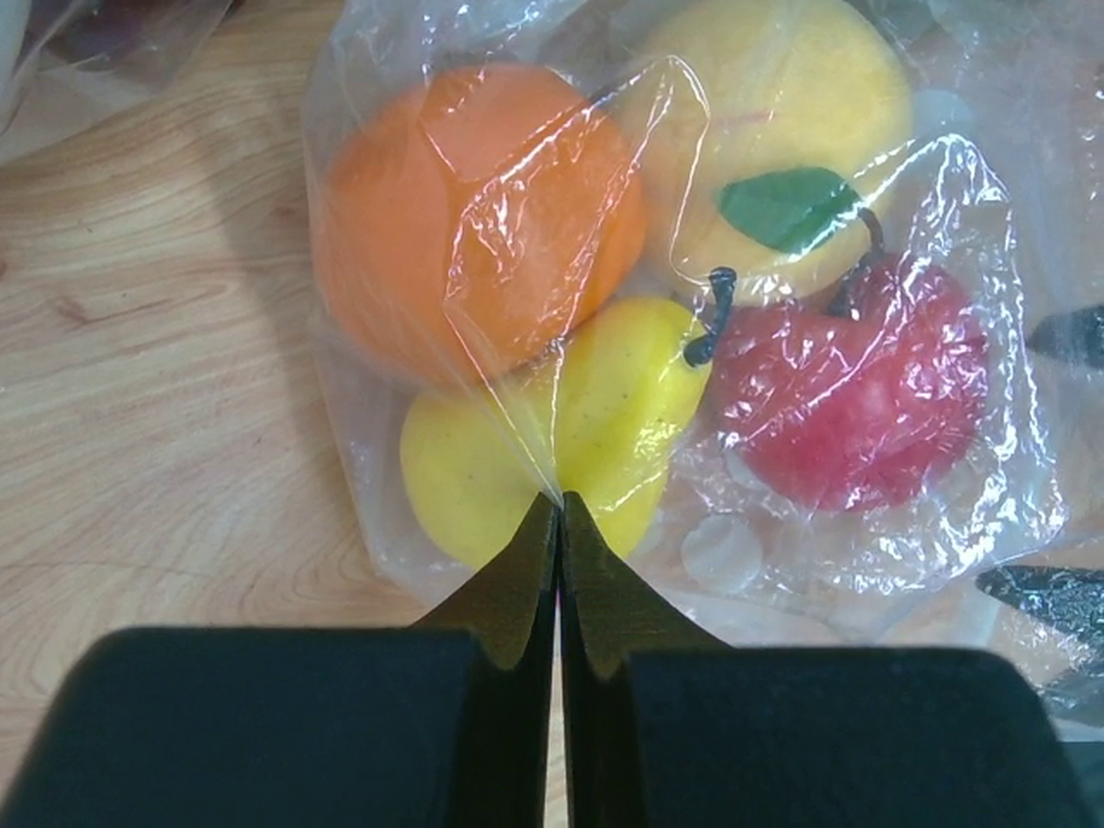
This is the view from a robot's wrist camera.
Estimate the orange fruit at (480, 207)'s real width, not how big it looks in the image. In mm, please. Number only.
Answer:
72
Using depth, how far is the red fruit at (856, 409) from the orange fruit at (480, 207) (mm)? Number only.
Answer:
104
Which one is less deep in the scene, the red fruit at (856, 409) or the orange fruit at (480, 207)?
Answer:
orange fruit
